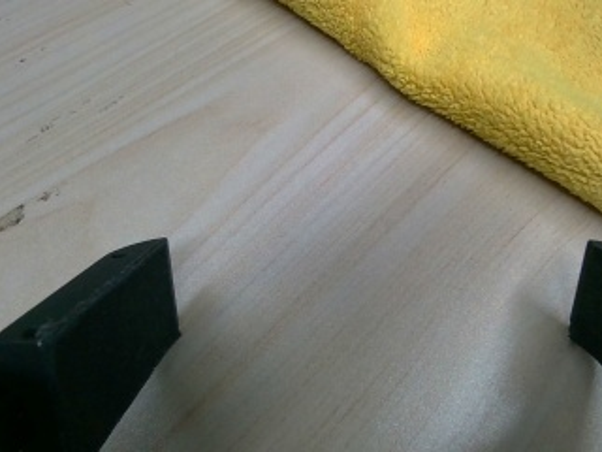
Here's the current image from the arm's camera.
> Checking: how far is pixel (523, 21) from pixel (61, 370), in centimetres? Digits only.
15.4
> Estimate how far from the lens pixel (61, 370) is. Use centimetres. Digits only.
5.7
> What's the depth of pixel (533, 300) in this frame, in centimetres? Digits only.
9.6
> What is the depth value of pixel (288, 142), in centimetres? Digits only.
12.3
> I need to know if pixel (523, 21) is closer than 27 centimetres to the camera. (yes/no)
Yes.
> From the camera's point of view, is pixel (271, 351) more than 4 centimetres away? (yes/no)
Yes.
